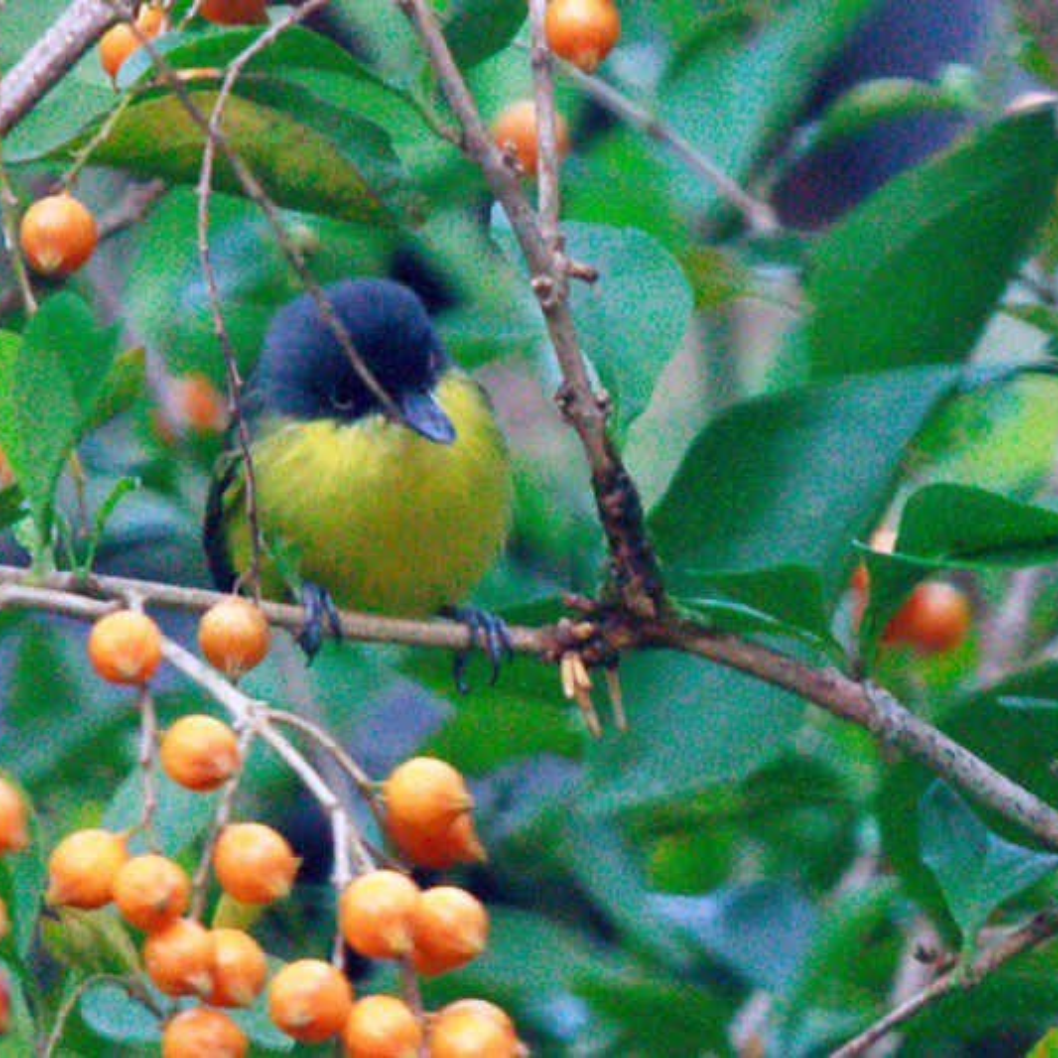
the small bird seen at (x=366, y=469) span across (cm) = 4.3
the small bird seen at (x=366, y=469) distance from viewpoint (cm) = 39.3
